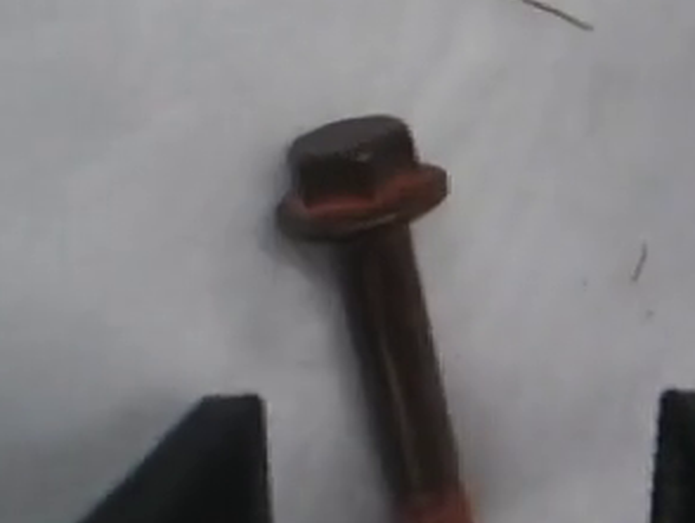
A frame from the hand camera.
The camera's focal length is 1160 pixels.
Please tell me the depth of the point at x=27, y=436 as seen from the camera.
0.13 meters
Please determine how far apart the point at x=98, y=467 and the point at x=563, y=112 are.
0.08 meters
I want to know how far the point at x=187, y=467 is from the point at x=27, y=436.
0.04 meters
Give me the range from the camera to the point at x=187, y=467.
0.10 meters
